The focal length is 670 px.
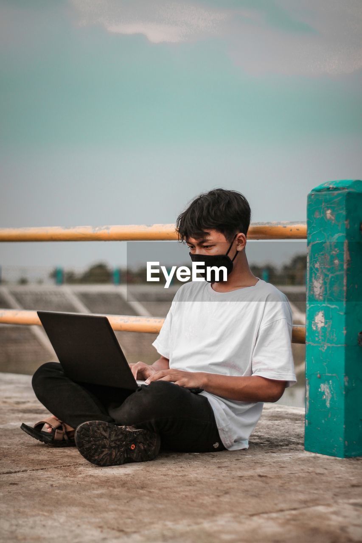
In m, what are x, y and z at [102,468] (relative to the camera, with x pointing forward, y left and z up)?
(1.79, 0.21, -0.53)

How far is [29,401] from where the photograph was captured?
301 centimetres

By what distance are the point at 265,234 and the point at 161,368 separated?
1.86ft

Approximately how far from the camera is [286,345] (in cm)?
193

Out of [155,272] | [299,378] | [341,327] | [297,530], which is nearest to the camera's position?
[297,530]

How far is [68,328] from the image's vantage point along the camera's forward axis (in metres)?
2.00

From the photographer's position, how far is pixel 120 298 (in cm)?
2120

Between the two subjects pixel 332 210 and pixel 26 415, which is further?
pixel 26 415

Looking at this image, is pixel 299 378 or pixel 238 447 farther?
pixel 299 378

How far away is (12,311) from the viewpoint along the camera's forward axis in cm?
321

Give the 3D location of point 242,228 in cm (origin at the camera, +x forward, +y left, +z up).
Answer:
(214, -20, 14)

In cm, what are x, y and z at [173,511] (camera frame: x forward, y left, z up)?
(138, 1, -49)

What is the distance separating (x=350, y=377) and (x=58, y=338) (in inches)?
34.7

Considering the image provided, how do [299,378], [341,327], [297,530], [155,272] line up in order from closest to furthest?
[297,530], [341,327], [155,272], [299,378]

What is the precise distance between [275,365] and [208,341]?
0.81 feet

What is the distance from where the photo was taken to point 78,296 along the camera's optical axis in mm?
22125

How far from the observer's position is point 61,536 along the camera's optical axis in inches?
48.7

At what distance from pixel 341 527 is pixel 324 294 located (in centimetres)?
77

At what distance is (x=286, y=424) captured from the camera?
8.13ft

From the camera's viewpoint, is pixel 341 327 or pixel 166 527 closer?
pixel 166 527

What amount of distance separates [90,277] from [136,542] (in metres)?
25.9

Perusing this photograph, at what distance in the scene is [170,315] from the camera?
2.27 m

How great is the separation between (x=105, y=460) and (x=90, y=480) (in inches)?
5.3
